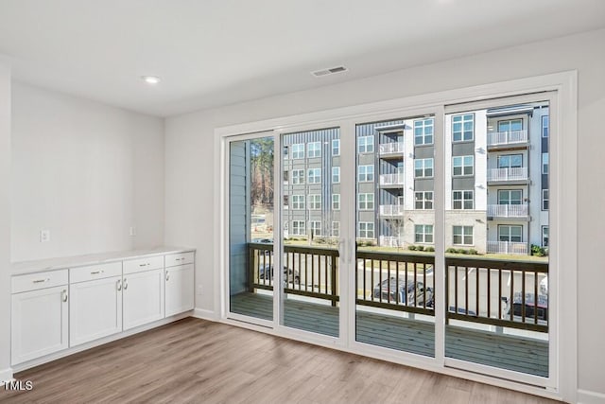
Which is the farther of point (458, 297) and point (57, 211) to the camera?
point (57, 211)

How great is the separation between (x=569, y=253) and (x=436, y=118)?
144 centimetres

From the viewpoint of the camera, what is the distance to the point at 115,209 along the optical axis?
450cm

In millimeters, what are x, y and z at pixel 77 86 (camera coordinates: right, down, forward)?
(-2292, -1172, 3750)

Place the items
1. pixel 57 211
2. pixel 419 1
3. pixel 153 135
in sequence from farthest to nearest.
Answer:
pixel 153 135 > pixel 57 211 > pixel 419 1

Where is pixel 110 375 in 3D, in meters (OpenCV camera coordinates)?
(-1.63, 1.47, 3.12)

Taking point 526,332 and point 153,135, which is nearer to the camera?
point 526,332

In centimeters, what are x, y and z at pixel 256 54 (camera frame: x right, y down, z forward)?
(-37, -120, 300)

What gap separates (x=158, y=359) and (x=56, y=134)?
256 centimetres

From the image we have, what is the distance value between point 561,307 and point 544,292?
0.63ft

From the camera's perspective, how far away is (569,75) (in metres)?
2.67

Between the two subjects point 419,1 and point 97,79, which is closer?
point 419,1

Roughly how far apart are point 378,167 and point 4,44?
125 inches

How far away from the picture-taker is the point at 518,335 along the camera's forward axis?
3.04 meters

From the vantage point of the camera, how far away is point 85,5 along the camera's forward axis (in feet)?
7.39

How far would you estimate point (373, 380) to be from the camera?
3025 mm

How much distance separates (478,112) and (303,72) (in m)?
1.56

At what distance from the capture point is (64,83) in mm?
3662

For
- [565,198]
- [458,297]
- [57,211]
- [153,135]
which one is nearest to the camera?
[565,198]

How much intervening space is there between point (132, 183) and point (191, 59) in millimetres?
2232

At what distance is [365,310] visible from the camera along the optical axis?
3615 mm

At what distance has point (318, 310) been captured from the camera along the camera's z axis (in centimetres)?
394

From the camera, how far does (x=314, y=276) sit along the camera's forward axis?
13.0 ft
